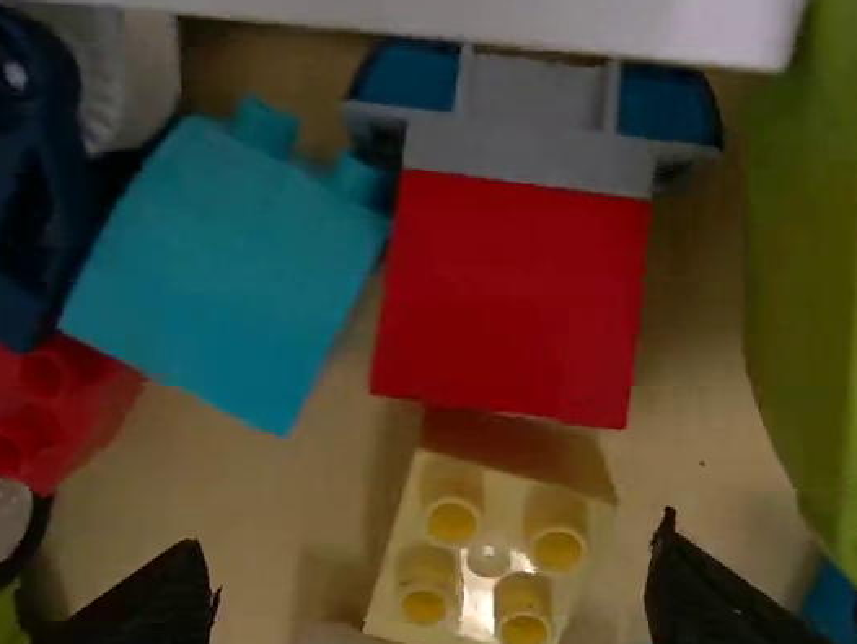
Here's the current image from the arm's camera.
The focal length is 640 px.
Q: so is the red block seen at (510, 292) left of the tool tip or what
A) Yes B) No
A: B)
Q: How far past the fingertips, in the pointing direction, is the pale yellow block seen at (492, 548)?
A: 0.8 cm.
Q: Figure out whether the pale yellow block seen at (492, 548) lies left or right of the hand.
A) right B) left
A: A)
